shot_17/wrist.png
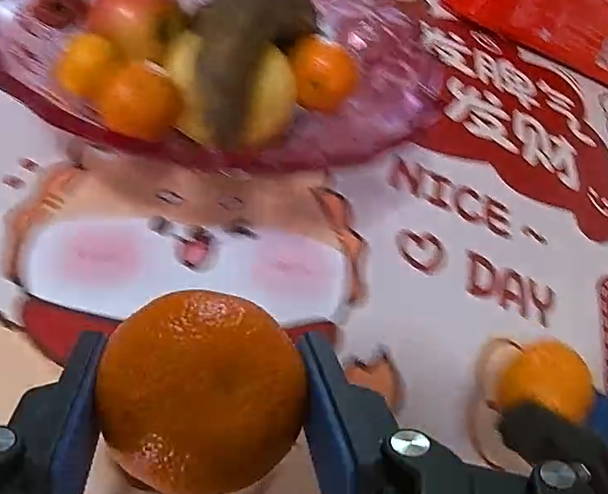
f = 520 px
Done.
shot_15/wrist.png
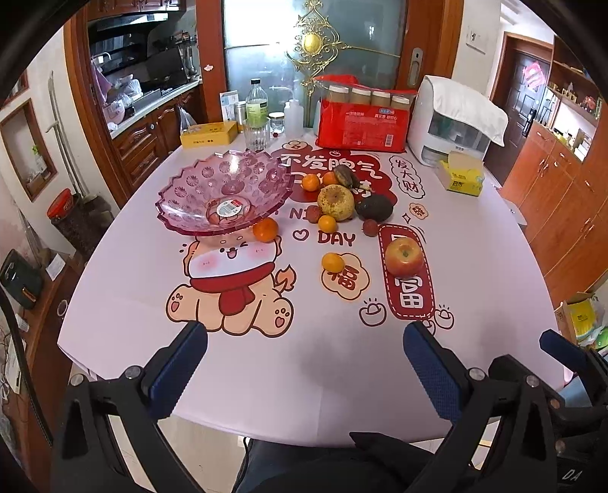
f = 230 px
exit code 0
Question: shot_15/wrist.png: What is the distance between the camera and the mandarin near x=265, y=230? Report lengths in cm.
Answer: 39.8 cm.

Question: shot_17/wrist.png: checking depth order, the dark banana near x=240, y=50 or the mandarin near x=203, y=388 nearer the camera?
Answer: The mandarin is nearer.

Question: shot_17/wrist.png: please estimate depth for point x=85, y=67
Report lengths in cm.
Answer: Looks like 23.3 cm.

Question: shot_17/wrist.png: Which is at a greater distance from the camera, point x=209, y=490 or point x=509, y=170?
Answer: Looks like point x=509, y=170.

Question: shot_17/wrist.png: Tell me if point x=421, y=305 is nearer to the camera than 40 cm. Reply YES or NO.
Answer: YES

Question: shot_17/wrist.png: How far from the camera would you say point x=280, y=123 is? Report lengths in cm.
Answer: 26.7 cm or so.

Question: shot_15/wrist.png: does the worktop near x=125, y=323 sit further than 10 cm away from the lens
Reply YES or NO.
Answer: YES

